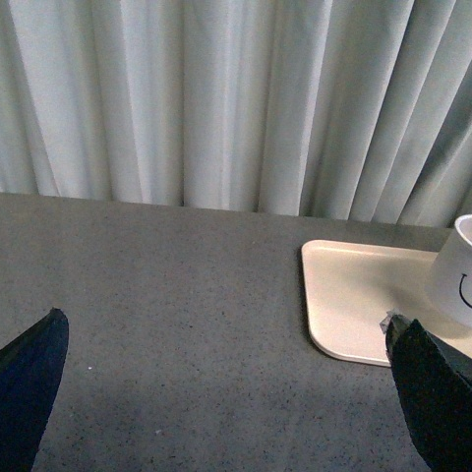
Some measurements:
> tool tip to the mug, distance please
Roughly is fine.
0.37 m
